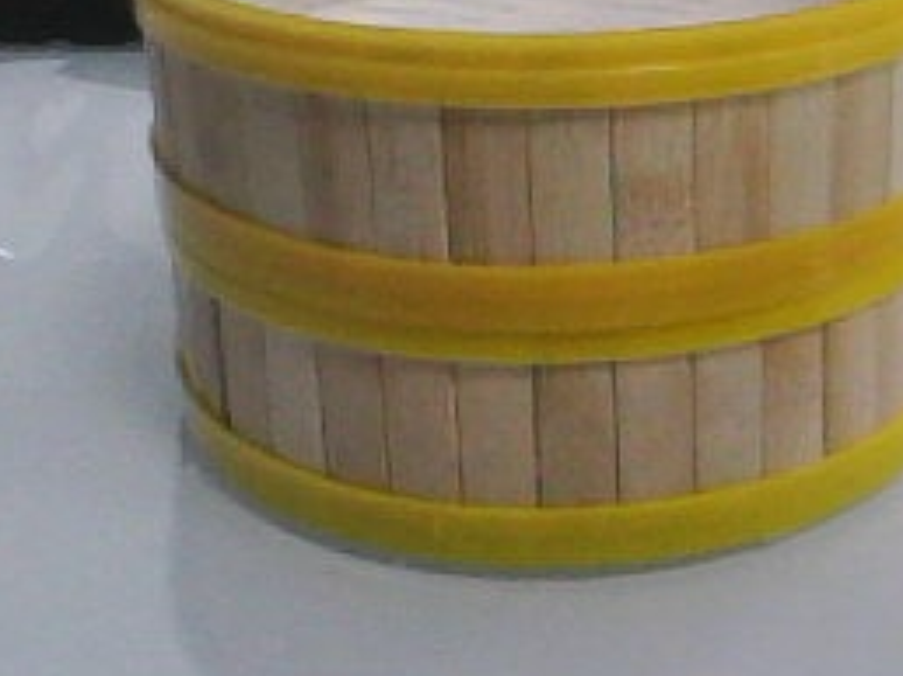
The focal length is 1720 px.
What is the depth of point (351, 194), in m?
0.373
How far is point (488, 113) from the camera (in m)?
0.360
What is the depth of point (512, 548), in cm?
39.7
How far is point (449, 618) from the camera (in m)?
0.392
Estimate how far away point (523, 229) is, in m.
0.369
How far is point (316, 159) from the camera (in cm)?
37.4
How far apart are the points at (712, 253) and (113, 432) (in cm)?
19.1
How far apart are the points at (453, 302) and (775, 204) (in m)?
0.074
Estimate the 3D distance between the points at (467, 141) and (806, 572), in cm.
13.1
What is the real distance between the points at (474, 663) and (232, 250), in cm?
11.0
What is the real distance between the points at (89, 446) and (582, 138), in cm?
18.5
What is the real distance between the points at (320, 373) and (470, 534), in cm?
5.1
